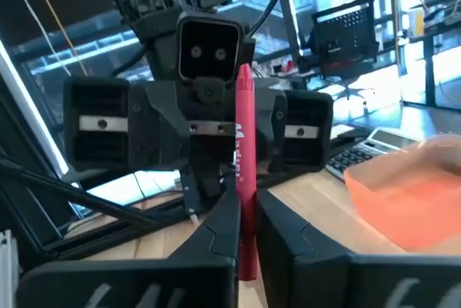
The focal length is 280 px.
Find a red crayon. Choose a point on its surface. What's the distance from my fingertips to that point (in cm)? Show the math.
Where the fingertips would meet: pixel (249, 202), depth ≈ 10.9 cm
Red crayon: pixel (245, 99), depth ≈ 10.3 cm
Ahead = object depth − fingertip depth = 10.3 − 10.9 = -0.6 cm
Right of the fingertips ≈ -0.2 cm
Down from the fingertips ≈ -3.9 cm
Total distance = √(ahead² + right² + down²) = √((-0.6)² + (-0.2)² + (-3.9)²) = 4.0 cm
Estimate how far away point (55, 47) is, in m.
2.947
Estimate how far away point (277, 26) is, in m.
3.375
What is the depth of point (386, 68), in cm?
351.0
